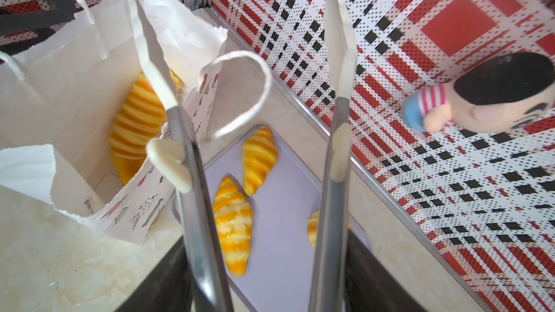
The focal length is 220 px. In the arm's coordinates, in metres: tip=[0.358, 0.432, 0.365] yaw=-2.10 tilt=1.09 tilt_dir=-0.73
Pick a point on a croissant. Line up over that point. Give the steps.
Croissant: pixel (233, 212)
Going straight down, the gripper lands at: (192, 270)
Error right in the picture ≈ 0.048 m
Error up in the picture ≈ 0.079 m
Picture right, in the arm's axes = (cos(yaw), sin(yaw)) = (cos(-2.10), sin(-2.10)) = (-0.505, -0.863)
Picture up, in the arm's axes = (-sin(yaw), cos(yaw)) = (0.863, -0.505)
Move = error right × picture right + error up × picture up = 0.048 × (-0.505, -0.863) + 0.079 × (0.863, -0.505) = (0.044, -0.081) m
Goal = tip + move = (0.358, 0.432) + (0.044, -0.081) = (0.402, 0.351) m
Distance to move = √(0.044² + (-0.081)²) = 0.092 m
Already lined up (within 0.02 m)? 0.092 ≥ 0.02, so no
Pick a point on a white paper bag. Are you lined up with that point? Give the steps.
White paper bag: pixel (29, 161)
Going straight down, the gripper lands at: (192, 270)
Error right in the picture ≈ -0.142 m
Error up in the picture ≈ 0.050 m
Picture right, in the arm's axes = (cos(yaw), sin(yaw)) = (cos(-2.10), sin(-2.10)) = (-0.505, -0.863)
Picture up, in the arm's axes = (-sin(yaw), cos(yaw)) = (0.863, -0.505)
Move = error right × picture right + error up × picture up = -0.142 × (-0.505, -0.863) + 0.050 × (0.863, -0.505) = (0.115, 0.097) m
Goal = tip + move = (0.358, 0.432) + (0.115, 0.097) = (0.473, 0.529) m
Distance to move = √(0.115² + 0.097²) = 0.150 m
Lined up (within 0.02 m)? 0.150 ≥ 0.02, so no
